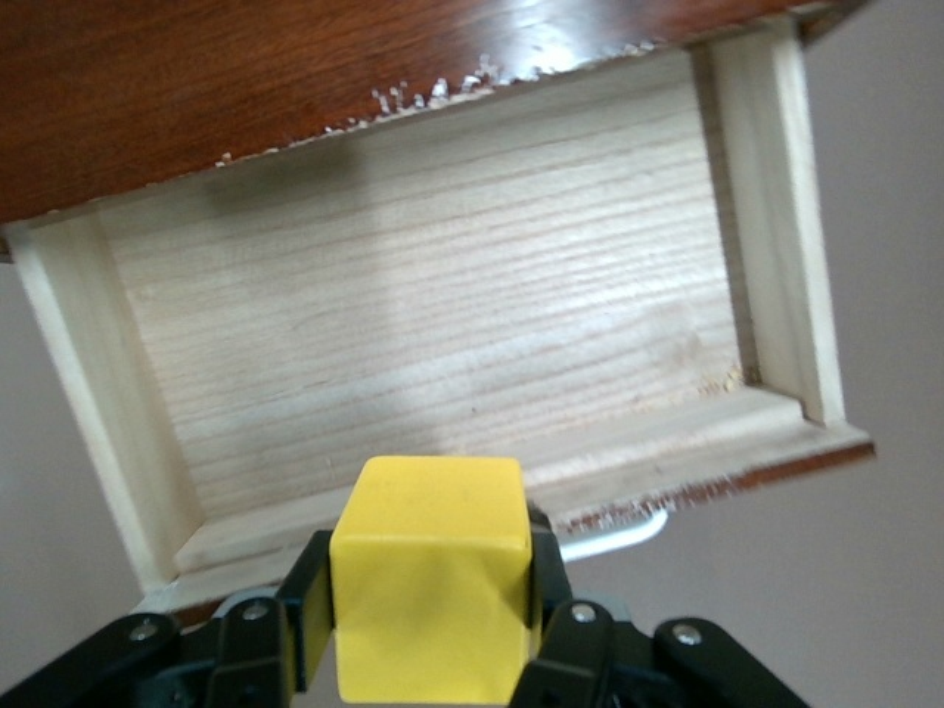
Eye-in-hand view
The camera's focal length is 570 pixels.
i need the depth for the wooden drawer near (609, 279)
28.5 centimetres from the camera.

